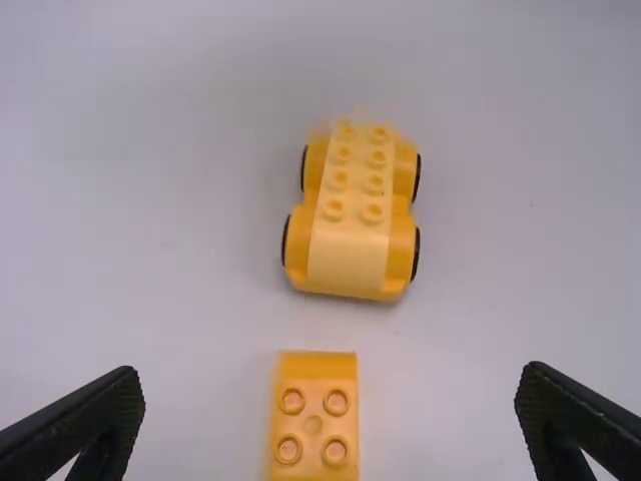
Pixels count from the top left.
Tell me how far it is between the surface at [453, 17] and the yellow block located at [313, 417].
33.2 cm.

Tell me how far it is between the surface at [544, 459] and the surface at [134, 323].
16.5 cm.

Tell me how far it is between the surface at [458, 19] and the surface at [599, 210].
20.5 cm.

Tell me how far it is between the surface at [63, 152] and the surface at [162, 338].
14.6 cm.

How far away does the surface at [63, 152] sit from the point where this was shot?
23.7 cm.

Need the farther of the yellow block located at [313, 417] and the surface at [453, 17] from the camera.
The surface at [453, 17].

Tell me the distance from the viewpoint to the surface at [162, 338].
17.4 cm.

